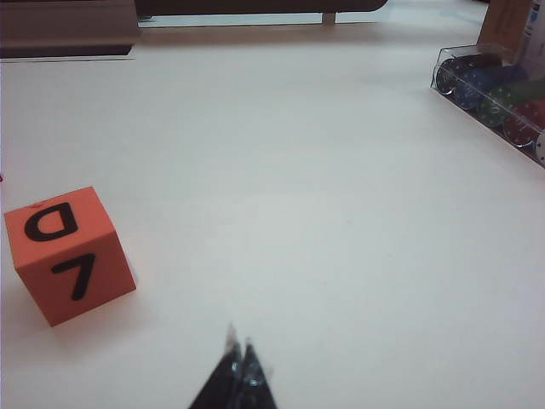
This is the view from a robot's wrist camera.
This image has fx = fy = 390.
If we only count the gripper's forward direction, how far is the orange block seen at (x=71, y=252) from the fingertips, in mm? ~98 mm
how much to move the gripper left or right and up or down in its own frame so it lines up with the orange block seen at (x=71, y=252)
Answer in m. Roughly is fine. left 0.10 m, then down 0.05 m
